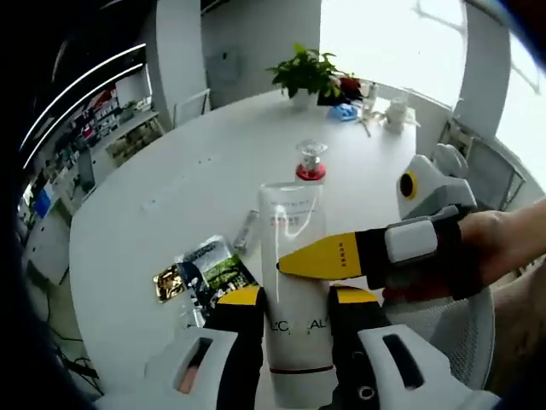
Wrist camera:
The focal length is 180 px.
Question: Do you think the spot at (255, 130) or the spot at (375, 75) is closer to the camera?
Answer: Comparing the spot at (255, 130) and the spot at (375, 75), the smaller distance from the camera belongs to the spot at (255, 130).

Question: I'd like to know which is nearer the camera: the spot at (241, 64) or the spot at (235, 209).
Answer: For the spot at (241, 64) versus the spot at (235, 209), closer to the camera is the spot at (235, 209).

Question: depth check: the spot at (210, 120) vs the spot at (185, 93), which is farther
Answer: Comparing how far the spot at (210, 120) and the spot at (185, 93) are from the camera, the farther is the spot at (185, 93).

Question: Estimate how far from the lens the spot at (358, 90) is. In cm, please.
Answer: Relative to the camera, the spot at (358, 90) sits at a depth of 111.7 centimetres.

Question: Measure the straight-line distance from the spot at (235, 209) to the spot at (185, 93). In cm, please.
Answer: The distance of the spot at (235, 209) from the spot at (185, 93) is about 259.5 centimetres.

